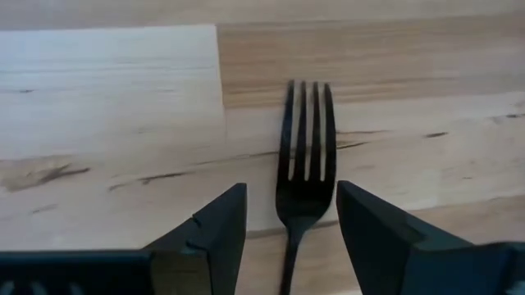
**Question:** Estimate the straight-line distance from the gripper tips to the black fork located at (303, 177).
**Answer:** Around 0.010 metres to the black fork located at (303, 177).

